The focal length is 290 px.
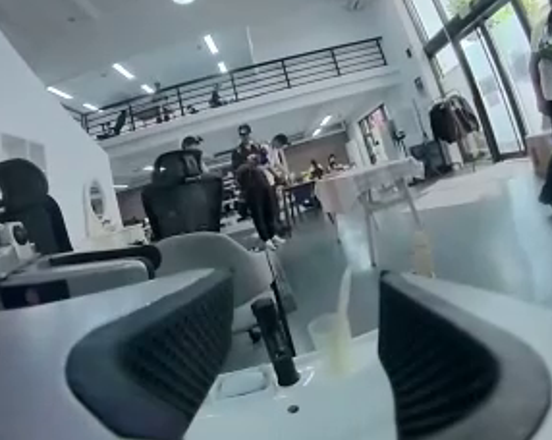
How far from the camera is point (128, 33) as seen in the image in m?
5.84

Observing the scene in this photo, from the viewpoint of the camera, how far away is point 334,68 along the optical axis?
610.3 centimetres

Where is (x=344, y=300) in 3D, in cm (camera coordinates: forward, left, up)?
(55.4, -12.6, -15.4)

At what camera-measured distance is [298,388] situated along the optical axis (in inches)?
21.77

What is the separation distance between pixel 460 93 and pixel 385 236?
12.210 feet

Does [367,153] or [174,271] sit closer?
[174,271]

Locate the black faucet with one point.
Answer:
[271, 346]

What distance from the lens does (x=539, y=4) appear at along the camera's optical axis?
6.939 ft

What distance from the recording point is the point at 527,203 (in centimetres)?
210.2

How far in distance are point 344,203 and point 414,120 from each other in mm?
4821

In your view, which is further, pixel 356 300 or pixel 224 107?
pixel 224 107

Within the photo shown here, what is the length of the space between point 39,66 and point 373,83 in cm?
865.8

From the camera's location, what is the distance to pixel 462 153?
509.1 centimetres

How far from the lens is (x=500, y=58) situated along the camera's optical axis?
3.21 metres

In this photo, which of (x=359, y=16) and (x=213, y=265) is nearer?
(x=213, y=265)

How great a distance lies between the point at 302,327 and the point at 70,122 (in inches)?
156.14

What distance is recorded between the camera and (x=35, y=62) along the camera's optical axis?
5.76m

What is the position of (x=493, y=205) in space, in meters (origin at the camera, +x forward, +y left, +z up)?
(2.484, -2.134, 0.028)
